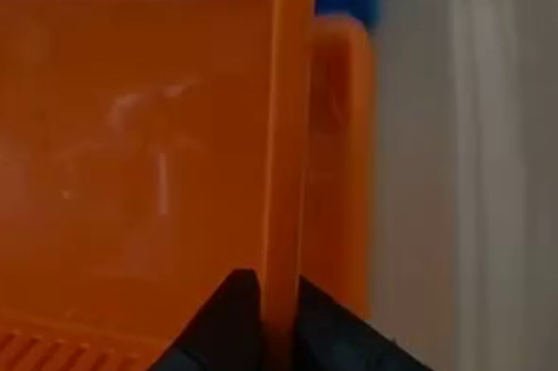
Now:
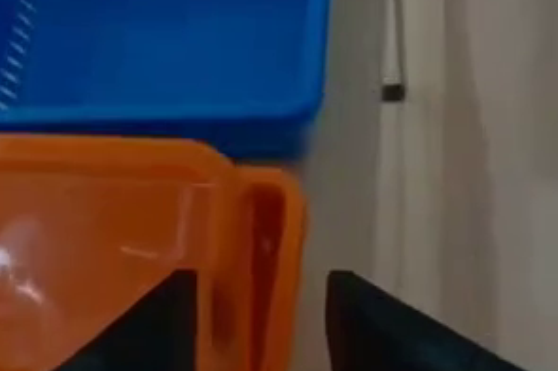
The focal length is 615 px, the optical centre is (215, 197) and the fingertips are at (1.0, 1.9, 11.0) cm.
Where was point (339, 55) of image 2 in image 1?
out of view
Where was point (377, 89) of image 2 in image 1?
out of view
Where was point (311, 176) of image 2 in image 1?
[380, 44]
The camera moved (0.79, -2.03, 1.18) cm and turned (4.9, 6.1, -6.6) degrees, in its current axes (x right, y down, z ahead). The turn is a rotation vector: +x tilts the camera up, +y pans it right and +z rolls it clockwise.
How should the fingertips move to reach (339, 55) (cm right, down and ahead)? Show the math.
Same point in image 1: out of view, so can't triangulate
Depth by eye ≈ 23.0 cm
Right of the camera = (x − centre x) × depth ÷ focal length = (339 − 215) × 23.0 ÷ 615 = 4.6 cm
Down from the camera = (y − centre y) × depth ÷ focal length = (55 − 197) × 23.0 ÷ 615 = -5.3 cm
From the fingertips = (right, down, depth) − fingertips = (4.6, -5.3, 23.0) − (1.0, 1.9, 11.0) = (3.6, -7.2, 12.0) cm
Would the fingertips close on that exact spot? no
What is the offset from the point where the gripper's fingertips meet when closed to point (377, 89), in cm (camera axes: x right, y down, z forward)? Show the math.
Same point in image 1: out of view, so can't triangulate
Depth by eye ≈ 22.4 cm
Right of the camera = (x − centre x) × depth ÷ focal length = (377 − 215) × 22.4 ÷ 615 = 5.9 cm
Down from the camera = (y − centre y) × depth ÷ focal length = (89 − 197) × 22.4 ÷ 615 = -3.9 cm
From the fingertips = (right, down, depth) − fingertips = (5.9, -3.9, 22.4) − (1.0, 1.9, 11.0) = (4.9, -5.8, 11.4) cm
Would the fingertips close on that exact spot? no
